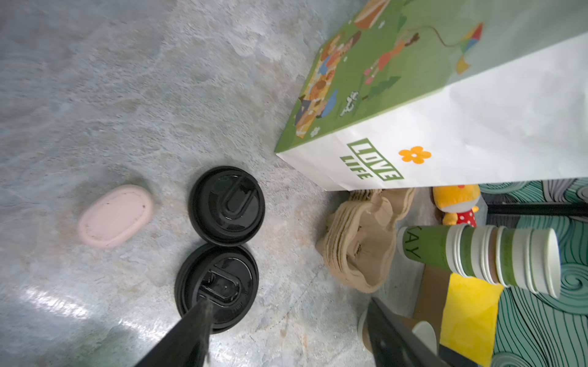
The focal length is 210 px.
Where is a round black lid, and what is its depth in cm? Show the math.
Pixel: (225, 202)
Edges: (190, 196), (263, 216)
Apparent size = √((263 - 190)² + (216 - 196)²) = 76 px
Physical size ≈ 8.3 cm
Depth = focal length · physical size / apparent size = 210 · 8.3 / 76 = 22.9 cm
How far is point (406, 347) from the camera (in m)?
0.065
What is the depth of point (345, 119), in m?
0.194
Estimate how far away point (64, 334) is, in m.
0.173
